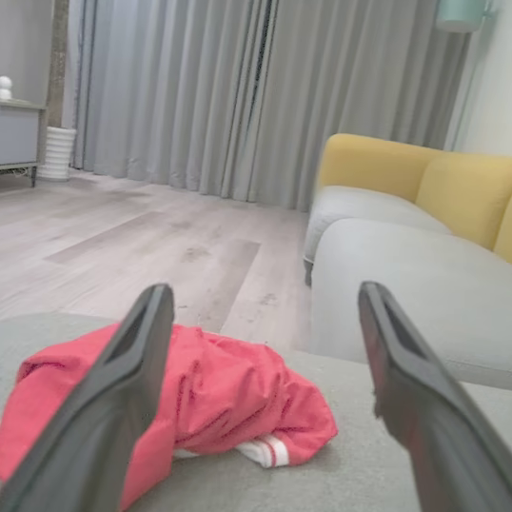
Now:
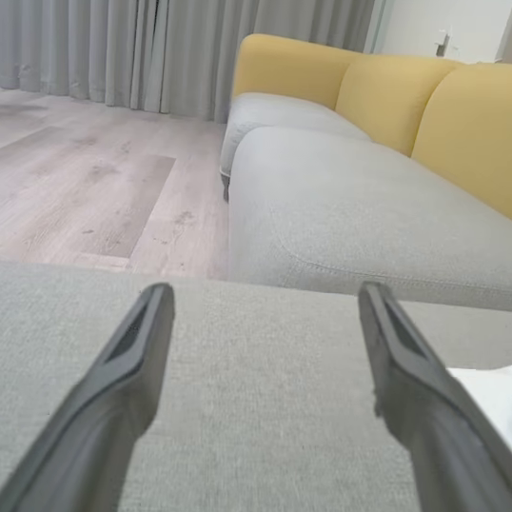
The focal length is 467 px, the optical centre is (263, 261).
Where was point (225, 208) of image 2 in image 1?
[307, 292]
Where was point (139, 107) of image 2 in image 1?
[229, 196]
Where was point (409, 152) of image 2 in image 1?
[492, 247]
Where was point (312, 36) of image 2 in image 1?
[394, 136]
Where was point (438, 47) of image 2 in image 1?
out of view
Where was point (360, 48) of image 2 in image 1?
[440, 146]
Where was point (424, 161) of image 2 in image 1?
[508, 256]
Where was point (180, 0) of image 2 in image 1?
[272, 104]
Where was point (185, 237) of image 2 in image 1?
[268, 317]
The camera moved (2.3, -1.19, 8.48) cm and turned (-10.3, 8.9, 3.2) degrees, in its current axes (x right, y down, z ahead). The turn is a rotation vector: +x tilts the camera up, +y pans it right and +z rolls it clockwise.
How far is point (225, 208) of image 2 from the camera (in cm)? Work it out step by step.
Same point in image 1: (307, 292)
Lens distortion: small
With the camera's turn undone = (307, 292) rotated by (10.3, -8.9, -3.2) degrees = (233, 207)
Parallax in x = 233 - 225 = 8 px, too small to triangulate
Depth ≈ 176.2 cm
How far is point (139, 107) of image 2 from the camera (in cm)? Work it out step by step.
Same point in image 1: (229, 196)
Lens distortion: small
With the camera's turn undone = (229, 196) rotated by (10.3, -8.9, -3.2) degrees = (145, 109)
Parallax in x = 145 - 139 = 6 px, too small to triangulate
Depth ≈ 343.8 cm
